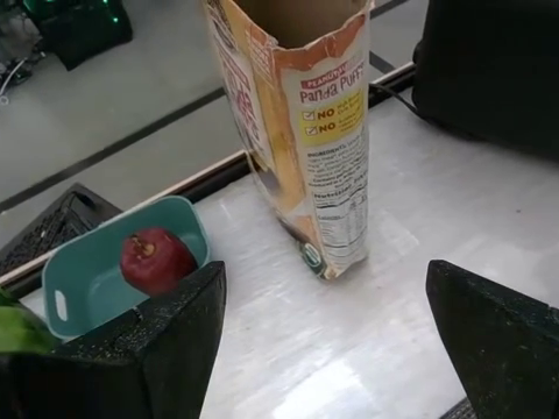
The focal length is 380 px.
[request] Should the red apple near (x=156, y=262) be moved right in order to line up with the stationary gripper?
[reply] Yes.
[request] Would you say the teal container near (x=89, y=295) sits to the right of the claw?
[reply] No.
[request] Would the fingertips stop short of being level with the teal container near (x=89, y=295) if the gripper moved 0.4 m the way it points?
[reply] No.
